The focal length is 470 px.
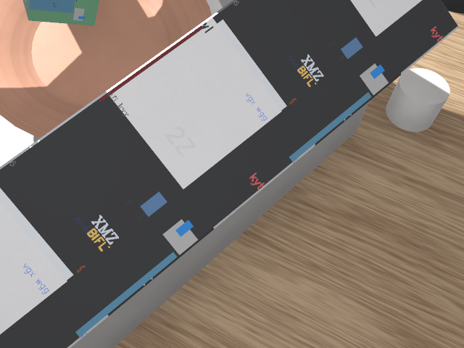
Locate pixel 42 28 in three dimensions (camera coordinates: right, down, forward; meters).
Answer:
(-0.154, -0.118, 0.379)

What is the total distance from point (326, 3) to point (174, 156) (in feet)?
0.25

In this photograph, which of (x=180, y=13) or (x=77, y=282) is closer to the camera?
(x=77, y=282)

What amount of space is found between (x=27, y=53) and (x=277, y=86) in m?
0.28

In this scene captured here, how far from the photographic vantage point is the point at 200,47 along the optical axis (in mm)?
151

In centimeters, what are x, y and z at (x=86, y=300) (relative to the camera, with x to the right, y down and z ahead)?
(-4.4, 3.9, 14.2)

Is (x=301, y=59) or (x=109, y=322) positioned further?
(x=109, y=322)

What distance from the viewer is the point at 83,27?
38.2 cm

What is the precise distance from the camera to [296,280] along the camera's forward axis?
0.32 meters

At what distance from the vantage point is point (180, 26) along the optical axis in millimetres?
381

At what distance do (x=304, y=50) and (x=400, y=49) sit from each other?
0.04 metres

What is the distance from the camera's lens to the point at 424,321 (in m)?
0.31

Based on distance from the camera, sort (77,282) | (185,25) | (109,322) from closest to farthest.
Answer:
(77,282) → (109,322) → (185,25)

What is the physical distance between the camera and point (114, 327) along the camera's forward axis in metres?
0.27

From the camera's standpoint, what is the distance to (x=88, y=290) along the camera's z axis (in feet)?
0.47

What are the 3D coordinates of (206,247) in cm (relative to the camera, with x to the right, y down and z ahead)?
(-1.7, 4.7, 29.8)

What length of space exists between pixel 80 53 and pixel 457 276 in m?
0.33

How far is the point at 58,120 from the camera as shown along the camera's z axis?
34.4cm

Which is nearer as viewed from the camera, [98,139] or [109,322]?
[98,139]

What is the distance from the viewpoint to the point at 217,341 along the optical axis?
29.3cm

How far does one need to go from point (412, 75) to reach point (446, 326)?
20.2cm

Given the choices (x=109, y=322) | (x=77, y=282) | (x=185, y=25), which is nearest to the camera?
(x=77, y=282)

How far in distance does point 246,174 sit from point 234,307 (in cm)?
17.6
